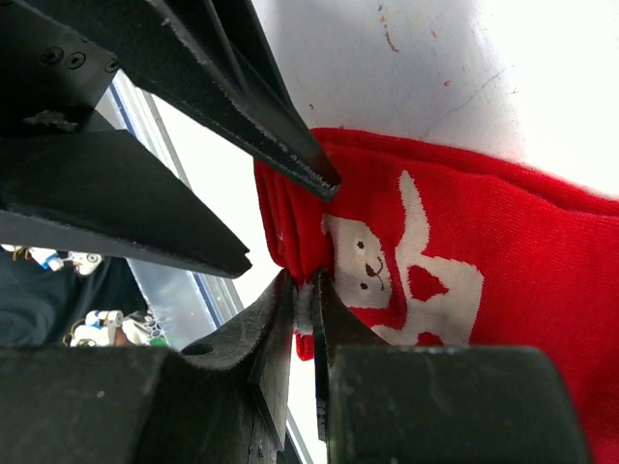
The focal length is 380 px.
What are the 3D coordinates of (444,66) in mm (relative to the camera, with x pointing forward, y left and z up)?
(96, -32, 42)

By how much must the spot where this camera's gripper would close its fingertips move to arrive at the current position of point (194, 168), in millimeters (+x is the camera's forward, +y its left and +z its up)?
(118, 81, 62)

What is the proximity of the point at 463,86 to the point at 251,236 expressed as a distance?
0.16 meters

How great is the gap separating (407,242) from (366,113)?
0.04 metres

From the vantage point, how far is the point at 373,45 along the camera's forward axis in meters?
0.11

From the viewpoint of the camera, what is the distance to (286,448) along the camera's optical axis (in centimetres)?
32.2

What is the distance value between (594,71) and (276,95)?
78mm

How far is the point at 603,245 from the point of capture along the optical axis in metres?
0.08

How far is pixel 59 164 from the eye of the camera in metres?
0.10

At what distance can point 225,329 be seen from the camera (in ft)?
0.29

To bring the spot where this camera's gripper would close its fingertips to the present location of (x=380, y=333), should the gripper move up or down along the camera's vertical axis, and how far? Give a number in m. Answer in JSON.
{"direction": "down", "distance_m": 0.020}

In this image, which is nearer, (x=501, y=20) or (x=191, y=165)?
(x=501, y=20)

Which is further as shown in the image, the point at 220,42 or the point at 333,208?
the point at 333,208

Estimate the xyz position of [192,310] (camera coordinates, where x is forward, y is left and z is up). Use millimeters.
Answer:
(428, 141, -91)

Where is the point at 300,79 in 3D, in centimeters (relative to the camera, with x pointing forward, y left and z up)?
(14.2, 0.6, 5.6)

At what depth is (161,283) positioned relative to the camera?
531mm

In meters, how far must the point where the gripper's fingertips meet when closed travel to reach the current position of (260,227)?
0.08

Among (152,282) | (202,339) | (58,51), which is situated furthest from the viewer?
(152,282)

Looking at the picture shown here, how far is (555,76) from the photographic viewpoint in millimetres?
78

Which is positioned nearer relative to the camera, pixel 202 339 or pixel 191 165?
pixel 202 339

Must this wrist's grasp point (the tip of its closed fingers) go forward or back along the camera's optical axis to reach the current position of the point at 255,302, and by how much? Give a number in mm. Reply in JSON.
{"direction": "back", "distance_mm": 41}

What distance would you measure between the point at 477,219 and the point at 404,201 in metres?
0.02

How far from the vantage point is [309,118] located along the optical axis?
14.7 cm

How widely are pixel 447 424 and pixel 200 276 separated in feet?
1.14

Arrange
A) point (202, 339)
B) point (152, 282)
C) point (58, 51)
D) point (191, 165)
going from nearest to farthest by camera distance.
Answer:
point (202, 339), point (58, 51), point (191, 165), point (152, 282)

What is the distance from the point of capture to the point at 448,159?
0.336 ft
